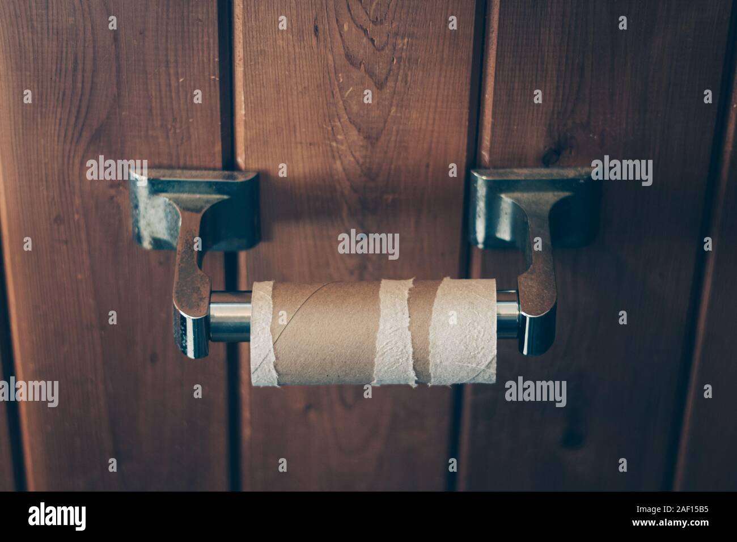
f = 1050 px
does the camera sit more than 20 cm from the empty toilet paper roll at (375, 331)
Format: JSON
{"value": true}
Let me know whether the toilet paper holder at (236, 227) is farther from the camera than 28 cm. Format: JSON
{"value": true}
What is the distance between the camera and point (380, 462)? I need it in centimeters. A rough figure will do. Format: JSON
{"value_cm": 52}
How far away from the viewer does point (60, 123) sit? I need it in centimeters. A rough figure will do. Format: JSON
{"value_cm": 47}
